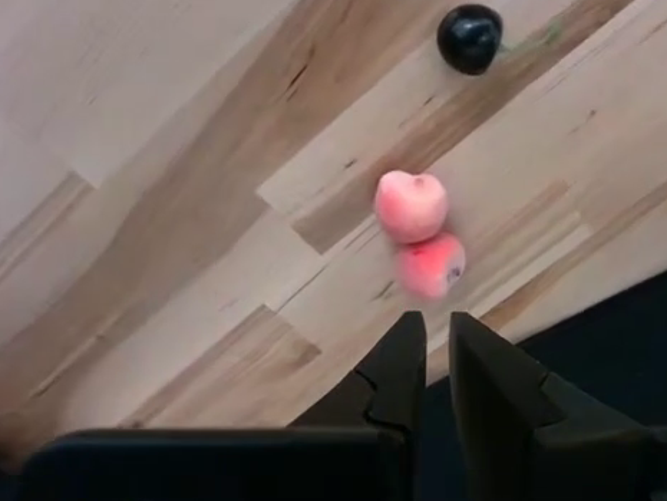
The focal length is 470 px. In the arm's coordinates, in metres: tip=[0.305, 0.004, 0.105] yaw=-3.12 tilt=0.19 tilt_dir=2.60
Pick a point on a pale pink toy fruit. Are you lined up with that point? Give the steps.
Pale pink toy fruit: pixel (409, 201)
Going straight down, the gripper lands at: (390, 202)
Gap right in the picture ≈ 0.008 m
Gap up in the picture ≈ 0.001 m
Picture right, in the arm's axes = (cos(yaw), sin(yaw)) = (cos(-3.12), sin(-3.12)) = (-1.000, -0.022)
Picture up, in the arm's axes = (-sin(yaw), cos(yaw)) = (0.022, -1.000)
Move = gap right · picture right + gap up · picture up = 0.008 · (-1.000, -0.022) + 0.001 · (0.022, -1.000) = (-0.008, -0.001) m
New position = tip + move = (0.305, 0.004) + (-0.008, -0.001) = (0.297, 0.003) m
Length of the move = √((-0.008)² + (-0.001)²) = 0.008 m
Lined up (within 0.02 m)? 0.008 < 0.02, so yes
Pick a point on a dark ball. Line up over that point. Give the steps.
Dark ball: pixel (471, 29)
Going straight down, the gripper lands at: (390, 202)
Gap right in the picture ≈ 0.031 m
Gap up in the picture ≈ 0.065 m
Picture right, in the arm's axes = (cos(yaw), sin(yaw)) = (cos(-3.12), sin(-3.12)) = (-1.000, -0.022)
Picture up, in the arm's axes = (-sin(yaw), cos(yaw)) = (0.022, -1.000)
Move = gap right · picture right + gap up · picture up = 0.031 · (-1.000, -0.022) + 0.065 · (0.022, -1.000) = (-0.030, -0.066) m
New position = tip + move = (0.305, 0.004) + (-0.030, -0.066) = (0.275, -0.062) m
Length of the move = √((-0.030)² + (-0.066)²) = 0.072 m
Lined up before moving (within 0.02 m)? 0.072 ≥ 0.02, so no
